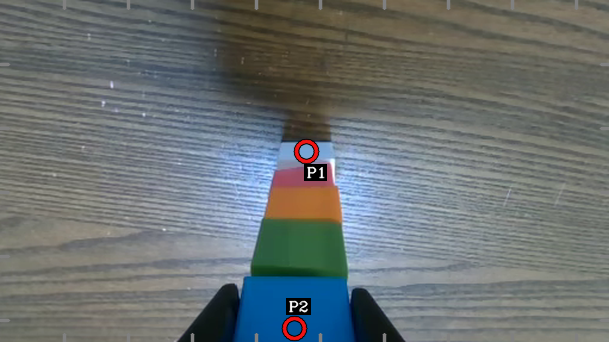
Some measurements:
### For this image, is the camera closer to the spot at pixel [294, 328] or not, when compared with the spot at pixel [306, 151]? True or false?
true

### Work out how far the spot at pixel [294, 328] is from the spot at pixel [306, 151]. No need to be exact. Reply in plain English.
approx 11 centimeters

